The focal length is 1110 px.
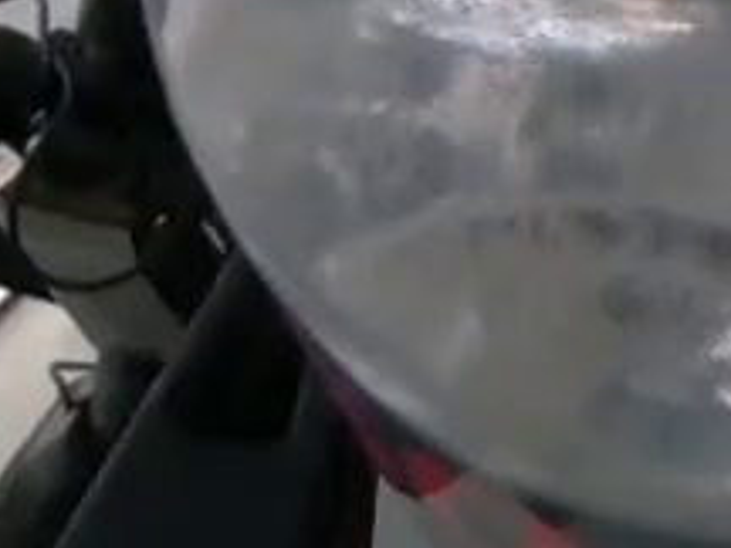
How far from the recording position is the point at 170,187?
597mm

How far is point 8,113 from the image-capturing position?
1.967ft

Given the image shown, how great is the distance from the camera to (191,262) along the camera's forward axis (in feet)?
2.03

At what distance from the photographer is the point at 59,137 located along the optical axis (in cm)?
58.9

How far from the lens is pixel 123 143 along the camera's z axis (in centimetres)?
58.6

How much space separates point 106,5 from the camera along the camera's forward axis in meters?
0.58

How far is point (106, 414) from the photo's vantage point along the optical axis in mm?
704
